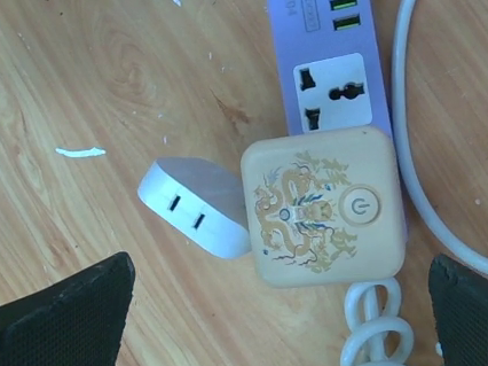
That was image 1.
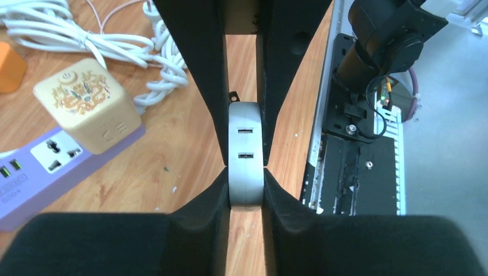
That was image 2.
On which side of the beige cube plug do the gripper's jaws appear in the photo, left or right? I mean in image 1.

Left

